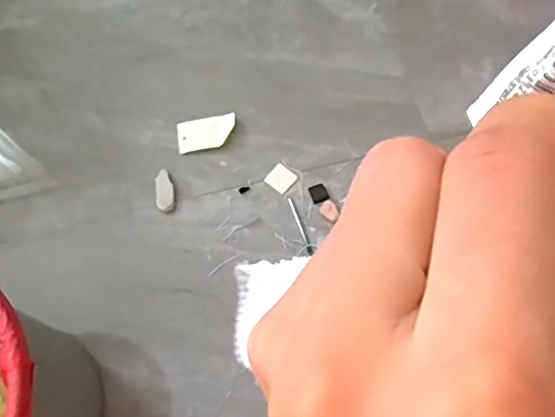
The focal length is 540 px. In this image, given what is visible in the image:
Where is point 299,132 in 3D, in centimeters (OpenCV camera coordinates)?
(3.2, -10.9, 78.5)

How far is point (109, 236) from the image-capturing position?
29.31 inches

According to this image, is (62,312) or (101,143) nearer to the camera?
(62,312)

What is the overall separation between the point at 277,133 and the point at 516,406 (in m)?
0.735

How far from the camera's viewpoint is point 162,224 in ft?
2.447

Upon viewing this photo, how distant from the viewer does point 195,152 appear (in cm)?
78.4

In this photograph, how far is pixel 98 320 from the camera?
0.690 meters

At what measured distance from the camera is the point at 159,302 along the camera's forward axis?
2.309 ft

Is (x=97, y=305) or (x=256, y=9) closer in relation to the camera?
(x=97, y=305)

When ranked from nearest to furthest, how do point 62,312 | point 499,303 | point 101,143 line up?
1. point 499,303
2. point 62,312
3. point 101,143

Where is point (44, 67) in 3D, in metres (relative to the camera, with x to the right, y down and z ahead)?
(-0.360, -0.217, 0.839)

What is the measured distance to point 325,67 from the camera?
81.8 centimetres

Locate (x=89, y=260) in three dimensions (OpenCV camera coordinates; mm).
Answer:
(-253, 70, 730)

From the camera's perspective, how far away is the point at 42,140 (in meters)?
0.807

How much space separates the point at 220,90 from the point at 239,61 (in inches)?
2.16

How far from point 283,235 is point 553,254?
662 mm

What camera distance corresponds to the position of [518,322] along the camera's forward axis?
6.9 cm

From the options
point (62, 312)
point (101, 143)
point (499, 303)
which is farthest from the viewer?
point (101, 143)

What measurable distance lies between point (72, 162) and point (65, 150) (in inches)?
0.89

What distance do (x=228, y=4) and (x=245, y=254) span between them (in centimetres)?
41.1

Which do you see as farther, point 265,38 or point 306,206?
point 265,38

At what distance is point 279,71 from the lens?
2.680ft

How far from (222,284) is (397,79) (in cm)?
41.2
